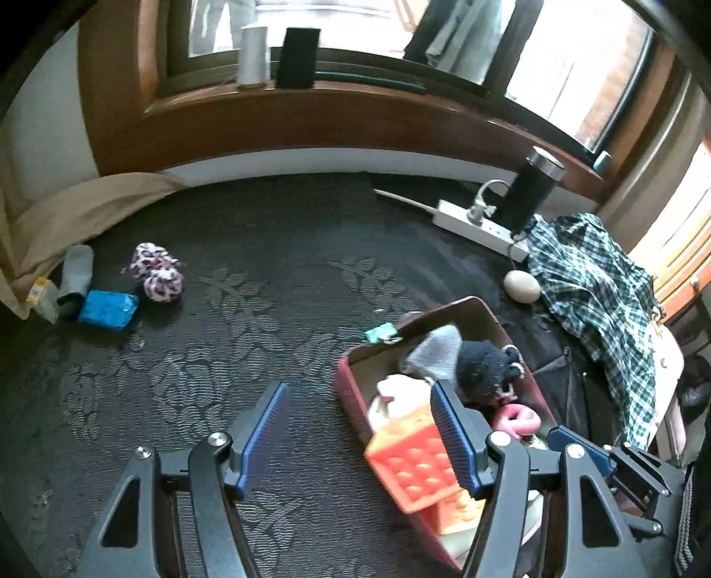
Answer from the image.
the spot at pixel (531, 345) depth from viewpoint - 35 cm
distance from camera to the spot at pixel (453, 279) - 38 cm
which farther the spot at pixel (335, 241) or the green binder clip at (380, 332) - The spot at pixel (335, 241)
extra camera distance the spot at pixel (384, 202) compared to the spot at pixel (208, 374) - 19 cm
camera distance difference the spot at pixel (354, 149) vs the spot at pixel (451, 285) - 6 cm
